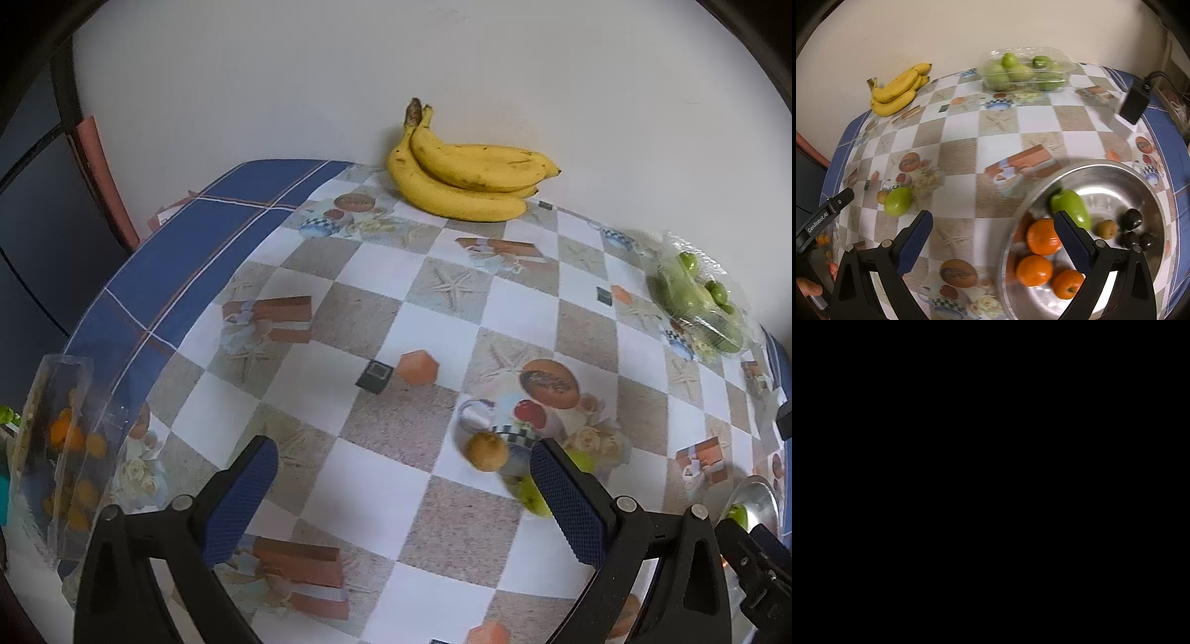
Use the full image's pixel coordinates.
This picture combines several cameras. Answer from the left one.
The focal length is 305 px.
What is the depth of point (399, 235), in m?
0.305
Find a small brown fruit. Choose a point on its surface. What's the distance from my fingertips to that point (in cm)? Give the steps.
Where the fingertips would meet: pixel (401, 429), depth ≈ 13.1 cm
Small brown fruit: pixel (488, 449), depth ≈ 17.0 cm
Ahead = object depth - fingertip depth = 17.0 - 13.1 = 3.9 cm
Right of the fingertips ≈ 5.2 cm
Down from the fingertips ≈ 2.6 cm
Distance = √(ahead² + right² + down²) = √(3.9² + 5.2² + 2.6²) = 7.0 cm
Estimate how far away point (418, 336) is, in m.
0.237
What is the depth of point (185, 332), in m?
0.241
